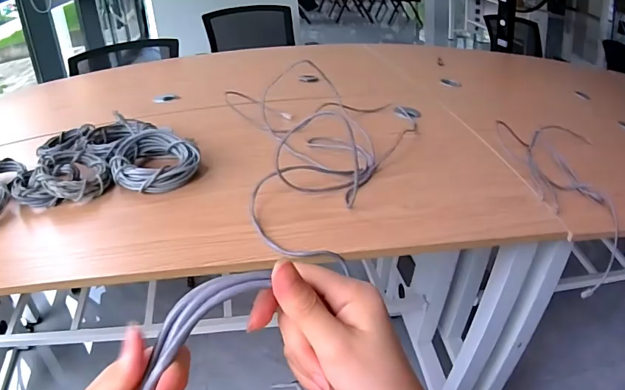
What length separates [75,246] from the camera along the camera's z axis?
62.8 cm

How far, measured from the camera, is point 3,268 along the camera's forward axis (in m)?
0.577

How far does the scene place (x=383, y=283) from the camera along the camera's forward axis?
5.008 ft

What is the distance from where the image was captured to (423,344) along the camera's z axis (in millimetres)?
1241

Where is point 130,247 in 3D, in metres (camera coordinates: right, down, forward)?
(-0.266, 0.074, 0.624)

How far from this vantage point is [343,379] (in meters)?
0.219

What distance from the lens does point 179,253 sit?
61.5 centimetres

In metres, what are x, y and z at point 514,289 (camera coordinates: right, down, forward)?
(0.415, 0.165, 0.841)

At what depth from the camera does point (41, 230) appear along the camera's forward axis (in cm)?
66.5

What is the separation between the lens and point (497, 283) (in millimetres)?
831

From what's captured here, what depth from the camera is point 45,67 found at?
2.281m
